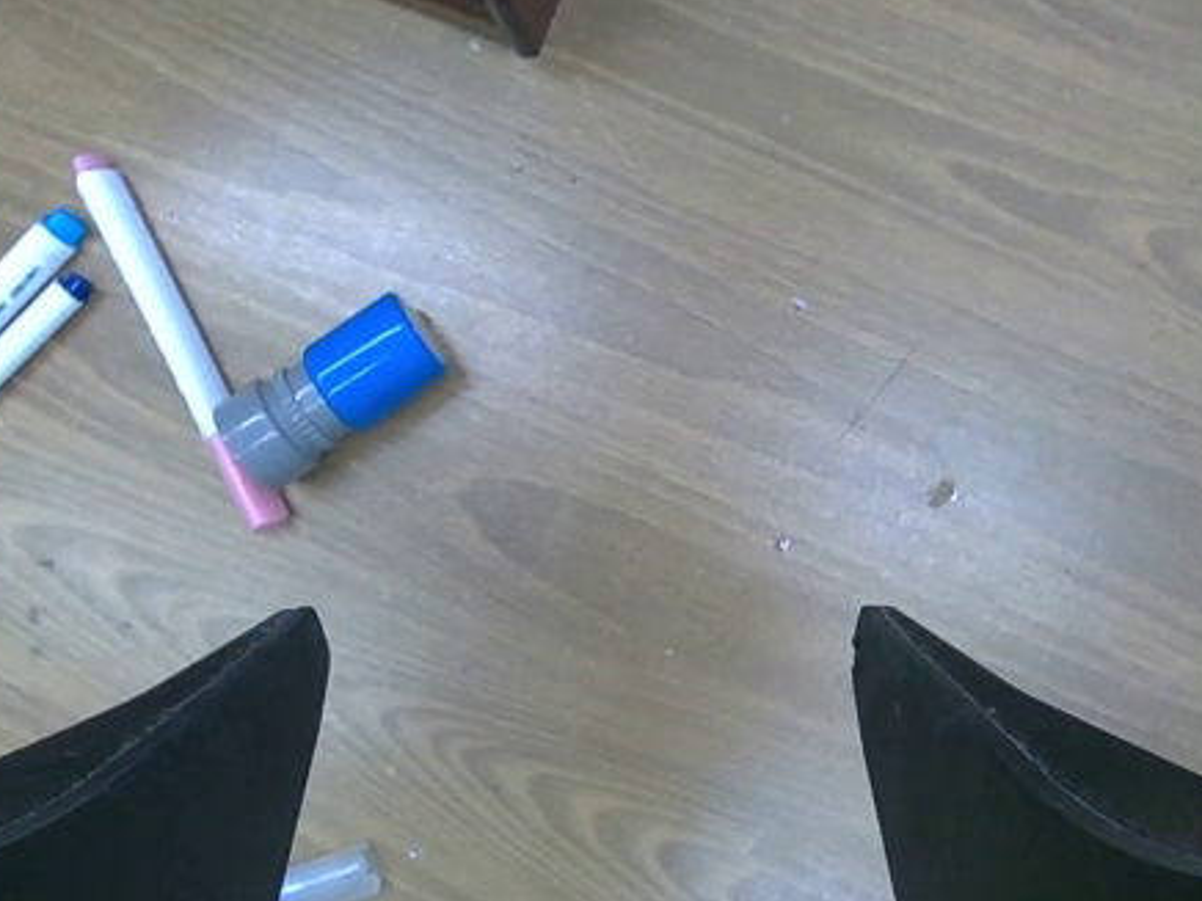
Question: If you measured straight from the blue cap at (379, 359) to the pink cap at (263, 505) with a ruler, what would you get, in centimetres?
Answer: approx. 5.8 centimetres

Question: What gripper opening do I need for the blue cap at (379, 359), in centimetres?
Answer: approx. 3.3 centimetres

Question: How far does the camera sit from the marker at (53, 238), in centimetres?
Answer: approx. 31.7 centimetres

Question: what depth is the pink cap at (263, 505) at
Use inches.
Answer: approx. 12.2 inches

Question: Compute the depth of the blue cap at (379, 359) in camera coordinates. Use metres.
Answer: approx. 0.292 metres

